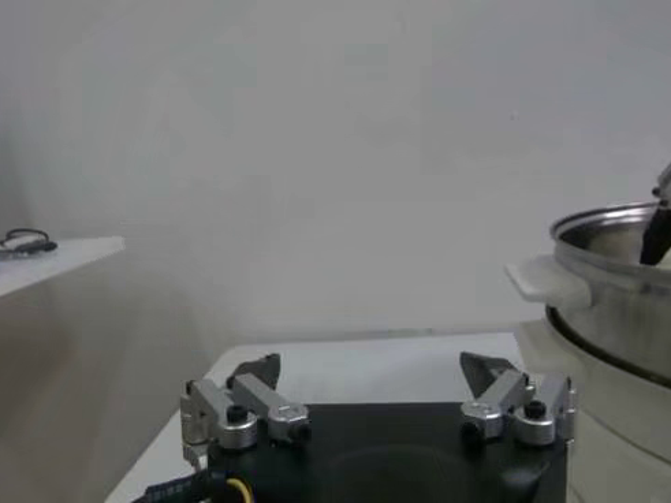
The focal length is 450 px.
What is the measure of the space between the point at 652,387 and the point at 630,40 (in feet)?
1.781

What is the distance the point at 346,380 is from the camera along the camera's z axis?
603 millimetres

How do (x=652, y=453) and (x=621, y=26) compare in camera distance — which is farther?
(x=621, y=26)

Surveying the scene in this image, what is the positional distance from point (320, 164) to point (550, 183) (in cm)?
34.4

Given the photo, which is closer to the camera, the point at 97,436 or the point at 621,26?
the point at 621,26

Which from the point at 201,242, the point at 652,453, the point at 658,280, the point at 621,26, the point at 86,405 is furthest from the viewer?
the point at 86,405

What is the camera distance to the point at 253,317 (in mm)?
763

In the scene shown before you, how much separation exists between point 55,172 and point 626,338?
32.71 inches

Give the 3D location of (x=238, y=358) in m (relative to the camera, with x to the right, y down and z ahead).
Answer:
(-0.150, 0.167, 0.701)

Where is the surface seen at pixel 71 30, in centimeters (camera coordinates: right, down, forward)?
(-40.8, -34.1, 70.4)

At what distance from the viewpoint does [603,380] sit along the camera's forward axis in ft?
0.964

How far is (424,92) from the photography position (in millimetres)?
650

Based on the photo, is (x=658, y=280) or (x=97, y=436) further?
(x=97, y=436)

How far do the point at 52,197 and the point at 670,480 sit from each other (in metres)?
0.879

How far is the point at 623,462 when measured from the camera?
0.961ft

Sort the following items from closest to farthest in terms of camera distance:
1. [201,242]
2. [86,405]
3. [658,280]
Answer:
[658,280], [201,242], [86,405]

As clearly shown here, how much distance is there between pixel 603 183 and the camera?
643 mm

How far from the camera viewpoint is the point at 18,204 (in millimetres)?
779

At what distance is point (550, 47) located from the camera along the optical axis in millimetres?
611

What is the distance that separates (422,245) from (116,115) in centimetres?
52.7

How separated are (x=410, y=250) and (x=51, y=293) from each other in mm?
636

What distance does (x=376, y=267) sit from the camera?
71.6cm

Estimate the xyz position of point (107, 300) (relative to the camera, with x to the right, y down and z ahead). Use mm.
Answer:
(-399, 85, 793)
